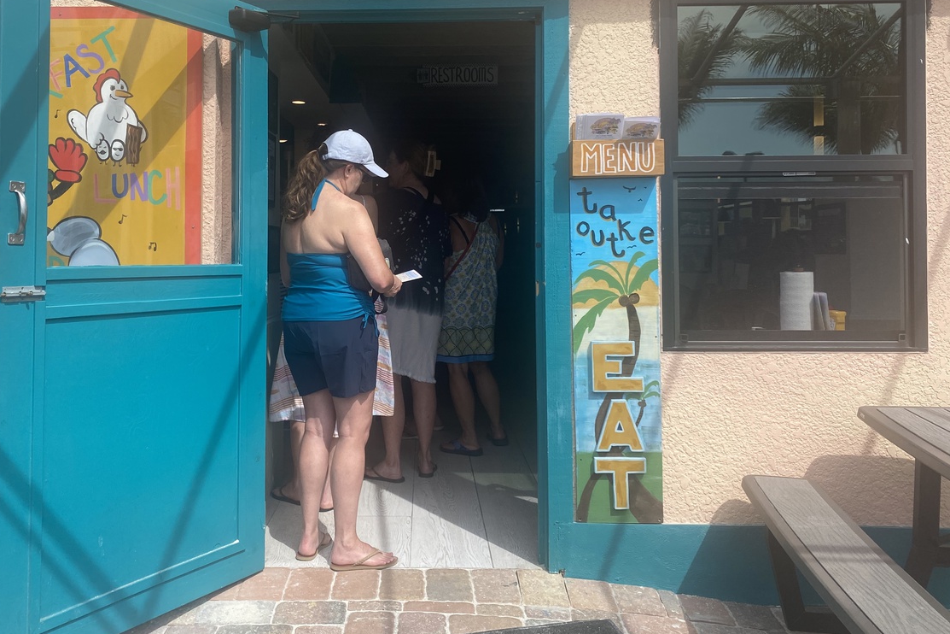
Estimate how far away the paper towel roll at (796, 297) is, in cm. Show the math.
Endpoints: (796, 271), (796, 330)
Real size: about 24.3 cm
Size in pixels = 330 - 271 = 59 px
Focal length: about 800 px
Distance = focal length * real size / size in pixels = 800 * 24.3 / 59 = 329.5 cm
